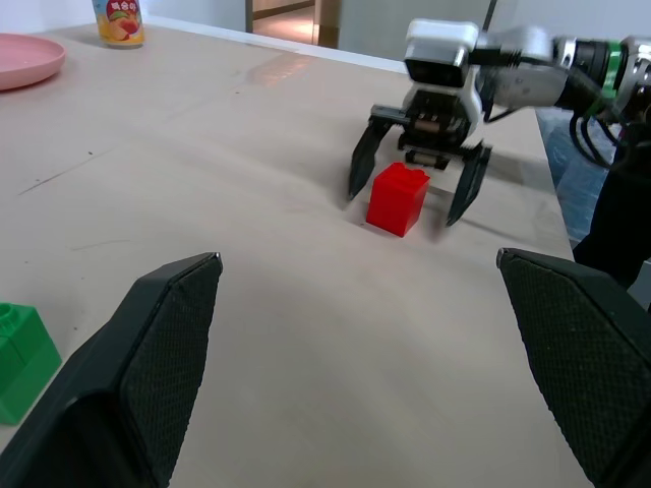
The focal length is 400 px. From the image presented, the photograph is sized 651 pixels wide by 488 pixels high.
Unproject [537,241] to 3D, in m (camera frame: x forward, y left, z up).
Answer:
(0.301, -0.160, 0.003)

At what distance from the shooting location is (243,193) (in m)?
0.312

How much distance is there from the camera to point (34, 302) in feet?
0.678

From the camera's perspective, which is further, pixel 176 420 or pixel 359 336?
pixel 359 336

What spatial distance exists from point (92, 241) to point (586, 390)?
266 mm

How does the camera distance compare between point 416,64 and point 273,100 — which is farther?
point 273,100

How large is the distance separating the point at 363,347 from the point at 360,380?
0.066ft

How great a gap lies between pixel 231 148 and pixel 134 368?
33.4cm

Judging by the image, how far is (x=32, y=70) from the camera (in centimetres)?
41.6

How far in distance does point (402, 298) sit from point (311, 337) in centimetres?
6.3

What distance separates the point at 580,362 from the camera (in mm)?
71

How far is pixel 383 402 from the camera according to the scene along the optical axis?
0.181 meters

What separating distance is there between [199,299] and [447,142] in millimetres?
280

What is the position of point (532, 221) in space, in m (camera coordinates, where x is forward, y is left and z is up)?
(0.325, -0.168, 0.020)

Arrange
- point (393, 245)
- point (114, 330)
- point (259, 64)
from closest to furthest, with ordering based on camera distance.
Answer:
point (114, 330)
point (393, 245)
point (259, 64)

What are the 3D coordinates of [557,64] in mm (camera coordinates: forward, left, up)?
(285, -167, 131)

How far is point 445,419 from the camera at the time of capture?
0.575 feet

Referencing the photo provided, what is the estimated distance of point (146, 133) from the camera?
37.9cm

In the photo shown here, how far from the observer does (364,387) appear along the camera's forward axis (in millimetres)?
185

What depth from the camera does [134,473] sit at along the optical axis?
6.1 cm

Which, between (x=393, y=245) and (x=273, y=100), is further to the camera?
(x=273, y=100)

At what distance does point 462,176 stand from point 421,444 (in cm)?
19.9

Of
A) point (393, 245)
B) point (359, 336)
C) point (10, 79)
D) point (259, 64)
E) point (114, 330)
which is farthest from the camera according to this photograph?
point (259, 64)
